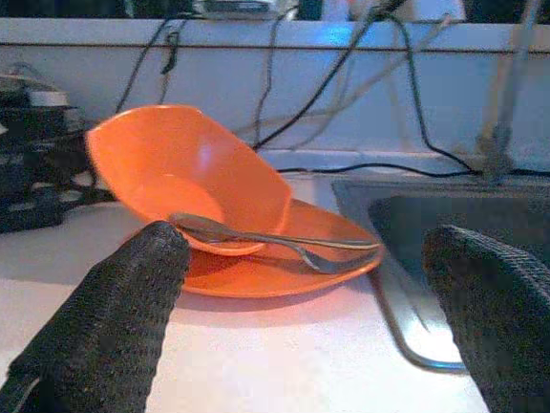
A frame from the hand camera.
Give the 3D distance separating the spot at pixel column 523, row 407 and the spot at pixel column 304, row 226. Report lengths in centimeters.
Answer: 34.8
Not the pixel distance, the real one: how far is the spot at pixel column 237, row 273 from the spot at pixel column 338, row 321, in centimeters?
Answer: 9.3
which of the spot at pixel column 253, row 161 and the spot at pixel column 316, row 279 does the camera see from farther away
Answer: spot at pixel column 253, row 161
Pick the nearer of the spot at pixel column 237, row 273 and the spot at pixel column 338, row 321.
Answer: spot at pixel column 338, row 321
What is the distance between the camera and the spot at pixel column 523, row 407, in centimeters?
Answer: 6.7
Is the spot at pixel column 304, row 226 less than 90 centimeters out from the lens? Reply YES or NO.
Answer: YES
